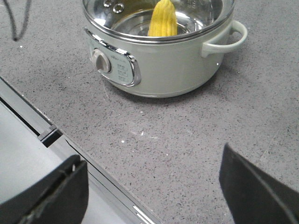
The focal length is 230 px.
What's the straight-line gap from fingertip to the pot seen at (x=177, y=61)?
Around 9.0 in, I'd say.

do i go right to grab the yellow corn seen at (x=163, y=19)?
yes

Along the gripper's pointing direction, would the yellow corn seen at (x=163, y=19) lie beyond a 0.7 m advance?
no

